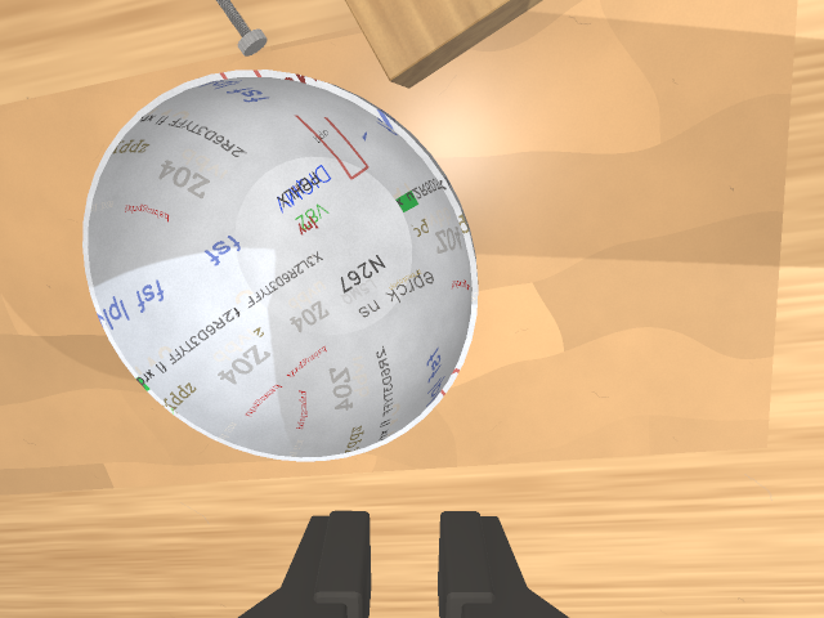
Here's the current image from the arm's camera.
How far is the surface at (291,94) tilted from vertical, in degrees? 19
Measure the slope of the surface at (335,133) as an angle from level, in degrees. 48
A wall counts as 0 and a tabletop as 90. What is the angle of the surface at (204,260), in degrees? 41
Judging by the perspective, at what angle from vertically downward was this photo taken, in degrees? 22
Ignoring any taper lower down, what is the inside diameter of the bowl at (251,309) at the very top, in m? 0.14
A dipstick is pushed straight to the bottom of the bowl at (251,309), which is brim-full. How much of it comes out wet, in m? 0.06
